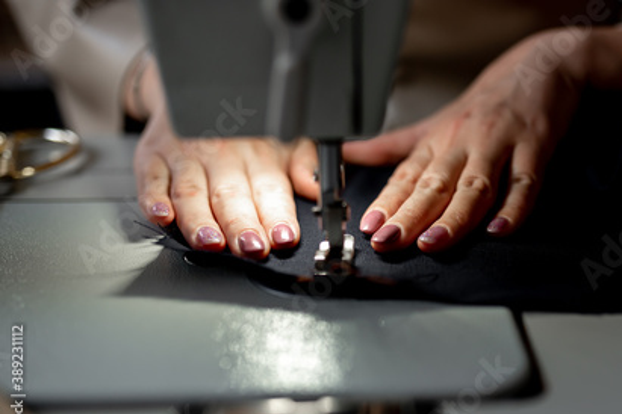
**farther from camera: the surface at (46, 251) or the surface at (577, 56)?**
the surface at (577, 56)

**distance from camera to the metal machine part at (332, 213), in centimetres? No need to be exact.**
~46 centimetres

**What is the true 3D distance from the surface at (20, 257) to the metal machine part at (332, 213), in centimetres? No need to be exact.**
~15 centimetres

**How far from the camera would you say the surface at (203, 130) is, in centimetres? No need to be exact.**
~44 centimetres

**Depth estimate for the surface at (20, 257), please. Use centimetres. No need to be exact.**
~48 centimetres

